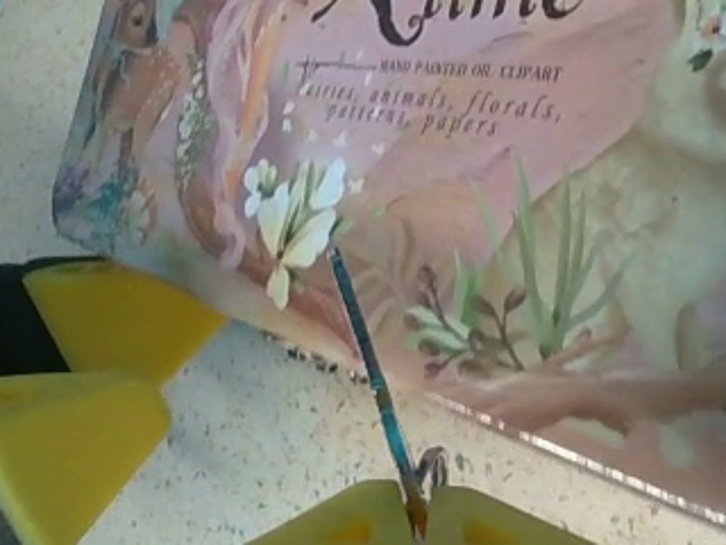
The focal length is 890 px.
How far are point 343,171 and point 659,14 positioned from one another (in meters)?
0.072

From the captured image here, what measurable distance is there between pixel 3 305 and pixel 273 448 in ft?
0.341

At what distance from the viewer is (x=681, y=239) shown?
12.2 cm

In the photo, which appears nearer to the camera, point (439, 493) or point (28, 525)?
point (439, 493)

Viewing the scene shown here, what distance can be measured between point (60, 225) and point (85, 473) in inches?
4.28

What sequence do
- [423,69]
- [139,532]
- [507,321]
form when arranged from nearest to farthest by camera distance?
[507,321]
[423,69]
[139,532]

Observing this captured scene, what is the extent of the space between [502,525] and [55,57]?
51.3 cm

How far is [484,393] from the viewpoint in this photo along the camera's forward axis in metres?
0.144

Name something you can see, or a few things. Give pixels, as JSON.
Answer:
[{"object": "thin grey-silver metal key", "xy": [370, 366]}]

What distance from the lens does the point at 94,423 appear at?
18.5cm

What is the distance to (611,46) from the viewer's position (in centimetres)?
13.5

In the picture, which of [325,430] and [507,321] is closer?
[507,321]

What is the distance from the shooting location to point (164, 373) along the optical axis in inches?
11.08

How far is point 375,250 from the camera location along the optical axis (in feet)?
0.553

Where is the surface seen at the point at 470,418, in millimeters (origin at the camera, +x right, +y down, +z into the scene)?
(18, 24, 147)

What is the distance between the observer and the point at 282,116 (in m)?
0.198

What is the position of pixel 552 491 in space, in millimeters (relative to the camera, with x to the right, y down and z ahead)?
(49, 56, 232)

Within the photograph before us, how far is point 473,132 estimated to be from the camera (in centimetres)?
15.4
